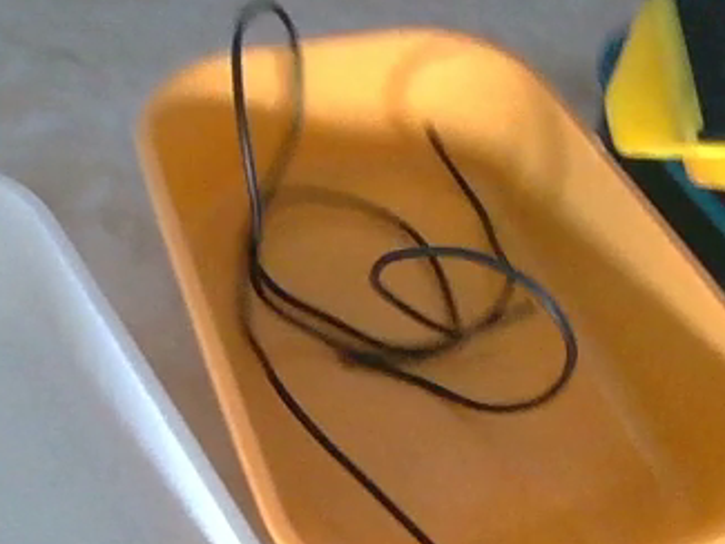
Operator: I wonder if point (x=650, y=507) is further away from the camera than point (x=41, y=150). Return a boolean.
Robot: false
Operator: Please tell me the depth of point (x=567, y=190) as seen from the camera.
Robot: 345 mm
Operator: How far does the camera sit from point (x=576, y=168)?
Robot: 337 mm
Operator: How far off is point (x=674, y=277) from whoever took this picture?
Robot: 295 mm
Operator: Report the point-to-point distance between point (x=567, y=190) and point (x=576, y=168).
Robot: 11 mm
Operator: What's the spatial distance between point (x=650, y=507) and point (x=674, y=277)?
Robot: 80 mm
